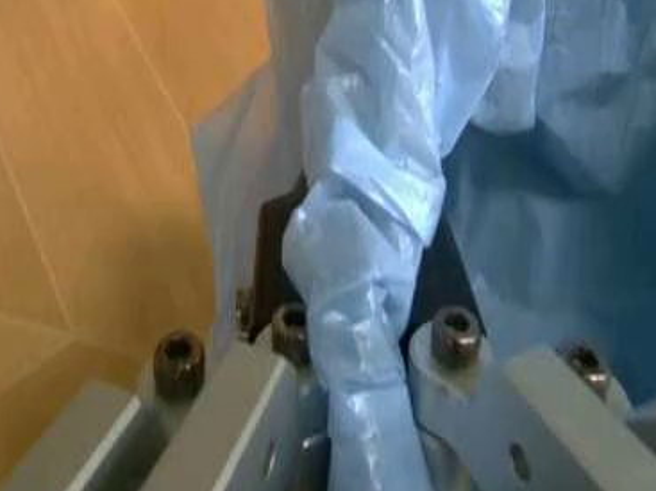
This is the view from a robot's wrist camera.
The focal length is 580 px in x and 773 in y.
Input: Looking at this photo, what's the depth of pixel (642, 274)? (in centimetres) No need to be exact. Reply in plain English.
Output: The z-distance from the camera to pixel (642, 274) is 24 cm.
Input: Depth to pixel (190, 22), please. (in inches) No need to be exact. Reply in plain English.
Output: Measured from the camera, pixel (190, 22) is 22 in away.
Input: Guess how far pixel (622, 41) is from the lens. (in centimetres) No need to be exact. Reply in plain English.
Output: From the lens, pixel (622, 41) is about 20 cm away.
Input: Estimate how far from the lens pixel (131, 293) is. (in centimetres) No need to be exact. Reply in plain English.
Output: The camera is separated from pixel (131, 293) by 44 cm.
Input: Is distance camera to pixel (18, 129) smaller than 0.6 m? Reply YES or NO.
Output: YES
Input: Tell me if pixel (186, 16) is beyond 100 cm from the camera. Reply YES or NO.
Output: NO
